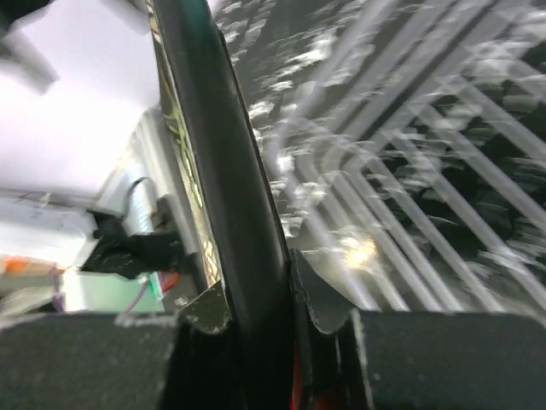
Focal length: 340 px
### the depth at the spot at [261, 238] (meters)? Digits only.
0.099

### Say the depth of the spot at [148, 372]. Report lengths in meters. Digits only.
0.031

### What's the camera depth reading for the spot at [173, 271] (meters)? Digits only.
0.532

